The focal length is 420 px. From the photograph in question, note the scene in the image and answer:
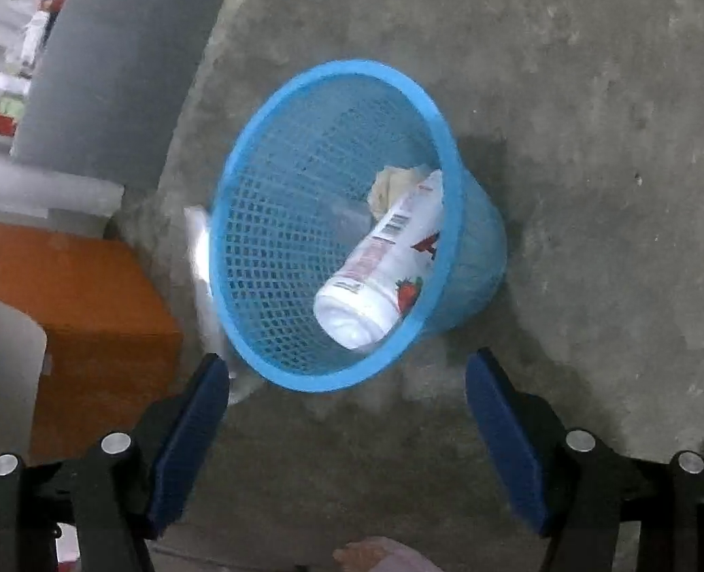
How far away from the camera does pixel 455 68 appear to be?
1.461 feet

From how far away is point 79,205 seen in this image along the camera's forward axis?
1.052m

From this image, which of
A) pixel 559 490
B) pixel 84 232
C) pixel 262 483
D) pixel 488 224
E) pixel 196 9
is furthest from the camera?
pixel 84 232

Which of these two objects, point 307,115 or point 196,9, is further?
point 196,9

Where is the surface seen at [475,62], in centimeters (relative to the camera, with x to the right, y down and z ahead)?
(14.7, -26.0, 42.7)

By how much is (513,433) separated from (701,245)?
0.330 m

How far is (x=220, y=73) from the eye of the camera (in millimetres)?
827

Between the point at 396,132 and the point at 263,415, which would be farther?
the point at 263,415

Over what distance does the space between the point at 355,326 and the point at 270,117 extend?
0.200 metres

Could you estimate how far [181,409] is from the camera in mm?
88

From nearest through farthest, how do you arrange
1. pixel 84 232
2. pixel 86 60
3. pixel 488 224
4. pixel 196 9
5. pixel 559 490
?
pixel 559 490, pixel 488 224, pixel 86 60, pixel 196 9, pixel 84 232

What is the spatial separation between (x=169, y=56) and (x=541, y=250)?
0.937 m

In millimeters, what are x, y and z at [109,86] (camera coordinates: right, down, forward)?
(-557, -448, 767)

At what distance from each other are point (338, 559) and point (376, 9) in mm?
780

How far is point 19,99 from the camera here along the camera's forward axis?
69.0 centimetres

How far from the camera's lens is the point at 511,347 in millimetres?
381

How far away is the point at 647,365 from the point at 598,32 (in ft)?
1.106

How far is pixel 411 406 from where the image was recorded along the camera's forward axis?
447mm

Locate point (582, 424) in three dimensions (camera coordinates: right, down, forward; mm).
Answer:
(209, 129, 327)

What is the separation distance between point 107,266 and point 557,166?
0.946 meters

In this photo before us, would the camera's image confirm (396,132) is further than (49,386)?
No

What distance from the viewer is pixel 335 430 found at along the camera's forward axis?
51.2cm

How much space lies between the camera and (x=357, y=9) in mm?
565
